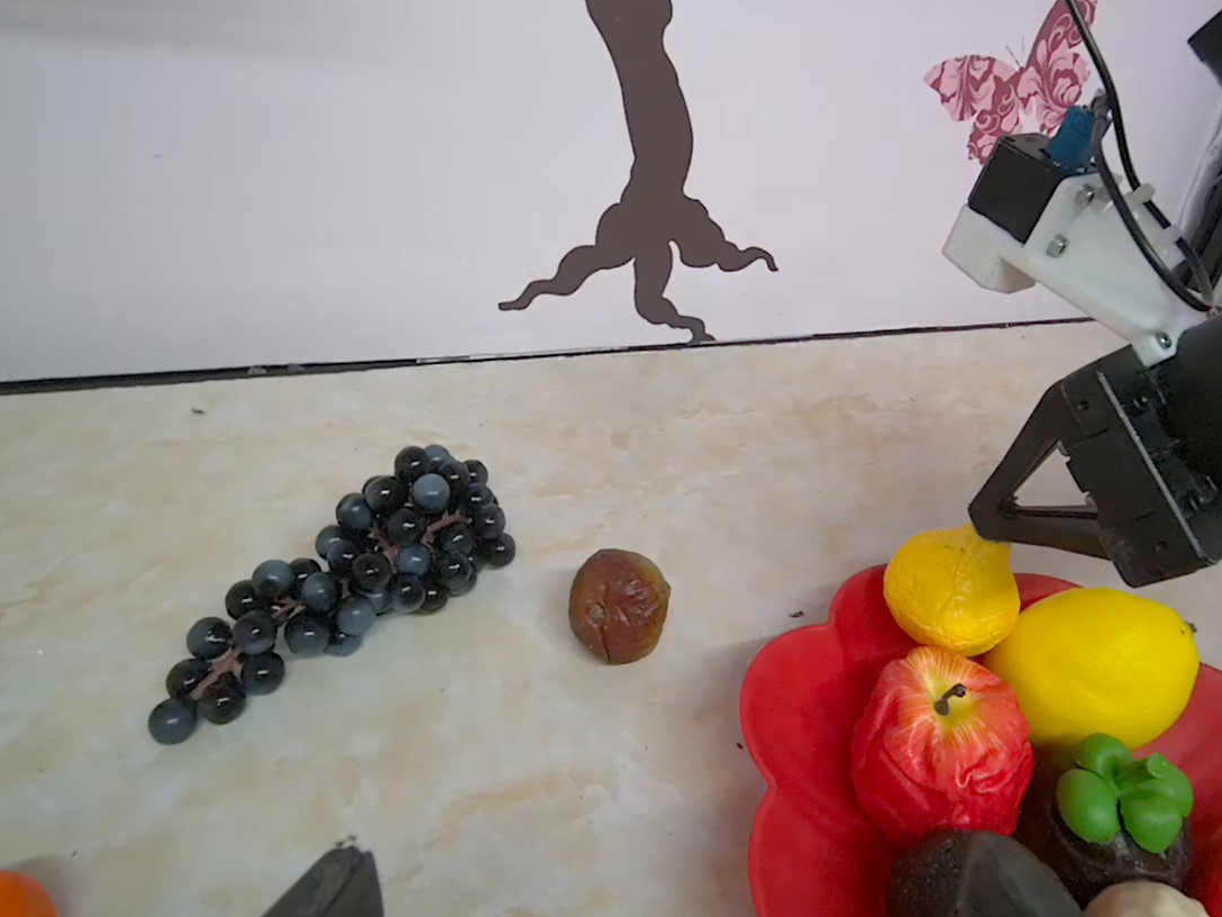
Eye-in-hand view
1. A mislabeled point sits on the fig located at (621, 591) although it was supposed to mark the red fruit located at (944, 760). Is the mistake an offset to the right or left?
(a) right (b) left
(b)
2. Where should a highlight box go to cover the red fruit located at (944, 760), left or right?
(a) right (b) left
(a)
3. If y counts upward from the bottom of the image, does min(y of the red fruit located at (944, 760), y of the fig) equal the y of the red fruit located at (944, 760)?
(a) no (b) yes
(b)
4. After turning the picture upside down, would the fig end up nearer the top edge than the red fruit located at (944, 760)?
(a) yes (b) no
(b)
